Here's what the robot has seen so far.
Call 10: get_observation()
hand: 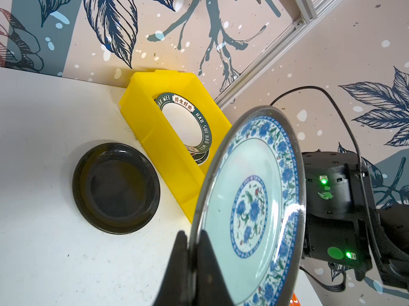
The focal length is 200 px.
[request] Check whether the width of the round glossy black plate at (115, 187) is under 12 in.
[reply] yes
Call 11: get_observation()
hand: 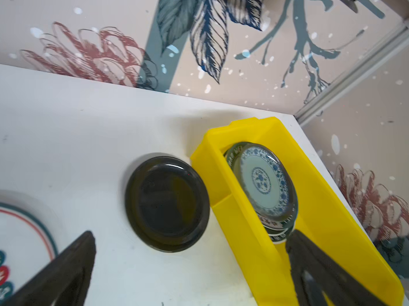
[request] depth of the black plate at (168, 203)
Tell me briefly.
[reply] It's about 13.5 in away.
